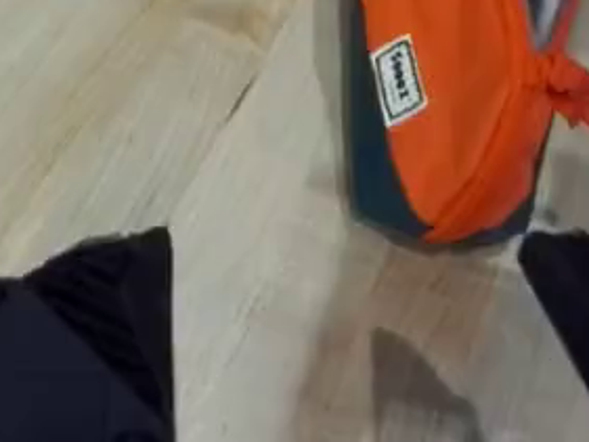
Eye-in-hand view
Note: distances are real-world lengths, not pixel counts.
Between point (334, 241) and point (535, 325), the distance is 3.6 inches.
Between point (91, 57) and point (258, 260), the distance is 5.0 inches.
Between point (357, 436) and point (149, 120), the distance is 6.4 inches.
